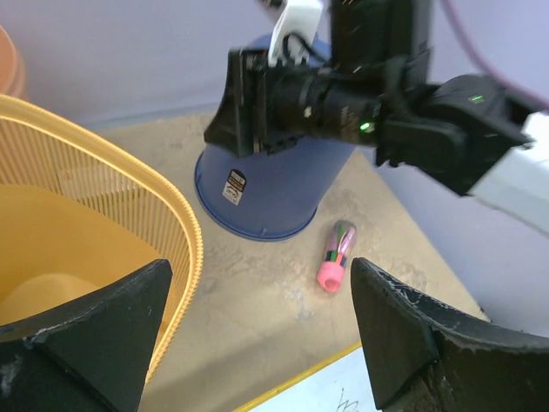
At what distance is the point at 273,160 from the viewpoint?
0.437m

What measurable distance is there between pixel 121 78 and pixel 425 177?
0.626 m

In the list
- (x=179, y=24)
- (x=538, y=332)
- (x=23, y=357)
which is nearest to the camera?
(x=23, y=357)

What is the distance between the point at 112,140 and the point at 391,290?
617 millimetres

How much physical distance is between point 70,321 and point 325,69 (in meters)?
0.281

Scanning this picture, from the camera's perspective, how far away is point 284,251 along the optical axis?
23.59 inches

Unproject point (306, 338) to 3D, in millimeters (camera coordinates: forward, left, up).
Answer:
(528, -51, -209)

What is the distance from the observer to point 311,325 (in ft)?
1.778

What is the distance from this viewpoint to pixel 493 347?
5.2 centimetres

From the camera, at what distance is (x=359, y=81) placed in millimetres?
263

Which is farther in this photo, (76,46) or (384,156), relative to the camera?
(76,46)

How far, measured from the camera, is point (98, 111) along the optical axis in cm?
61.8

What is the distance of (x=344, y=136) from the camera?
11.22 inches

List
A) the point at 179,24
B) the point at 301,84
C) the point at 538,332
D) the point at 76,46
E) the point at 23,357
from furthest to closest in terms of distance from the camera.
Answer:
the point at 538,332 → the point at 179,24 → the point at 76,46 → the point at 301,84 → the point at 23,357

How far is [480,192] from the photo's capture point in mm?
238

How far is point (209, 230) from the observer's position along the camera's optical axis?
0.574 m

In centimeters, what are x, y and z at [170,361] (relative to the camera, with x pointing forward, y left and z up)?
(45.3, 14.1, -21.0)

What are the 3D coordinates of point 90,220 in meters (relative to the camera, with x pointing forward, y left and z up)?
(0.335, 0.183, -0.014)

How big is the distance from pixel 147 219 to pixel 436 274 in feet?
1.978

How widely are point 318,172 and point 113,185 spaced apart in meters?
0.273

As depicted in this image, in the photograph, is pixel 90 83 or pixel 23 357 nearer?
pixel 23 357

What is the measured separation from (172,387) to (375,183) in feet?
1.859
